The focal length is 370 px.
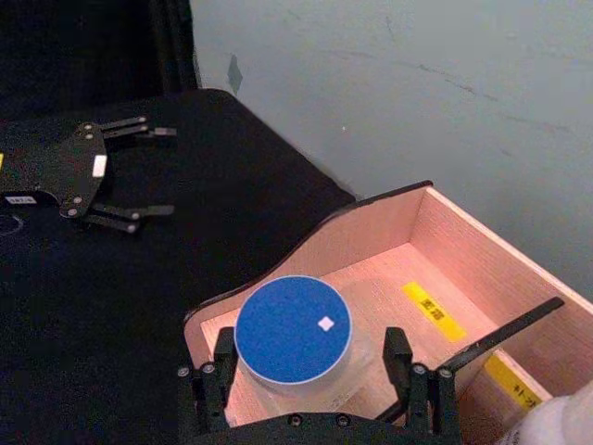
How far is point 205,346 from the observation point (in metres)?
0.245

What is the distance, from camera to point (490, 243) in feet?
0.726

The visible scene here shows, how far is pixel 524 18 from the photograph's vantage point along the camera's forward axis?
0.798 ft

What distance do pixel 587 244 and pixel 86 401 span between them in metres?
0.385

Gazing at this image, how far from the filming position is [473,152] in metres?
0.312

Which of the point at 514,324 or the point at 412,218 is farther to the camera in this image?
the point at 412,218

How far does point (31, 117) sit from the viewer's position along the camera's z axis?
28.76 inches

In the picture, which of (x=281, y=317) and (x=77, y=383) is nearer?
(x=281, y=317)

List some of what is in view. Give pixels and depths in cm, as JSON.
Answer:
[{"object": "jar", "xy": [294, 328], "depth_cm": 15.0}]

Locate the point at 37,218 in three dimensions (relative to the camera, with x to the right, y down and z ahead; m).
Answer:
(-0.309, -0.005, 0.435)

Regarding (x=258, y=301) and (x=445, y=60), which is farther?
(x=445, y=60)

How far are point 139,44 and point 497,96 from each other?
2.489ft

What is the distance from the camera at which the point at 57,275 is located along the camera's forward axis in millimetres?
367

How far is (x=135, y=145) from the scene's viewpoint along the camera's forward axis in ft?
1.013

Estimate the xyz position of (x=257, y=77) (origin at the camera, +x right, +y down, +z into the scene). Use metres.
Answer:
(-0.063, -0.248, 0.620)

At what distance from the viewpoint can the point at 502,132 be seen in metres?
0.283

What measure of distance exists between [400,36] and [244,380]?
1.047 feet

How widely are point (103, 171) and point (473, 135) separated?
29.9cm
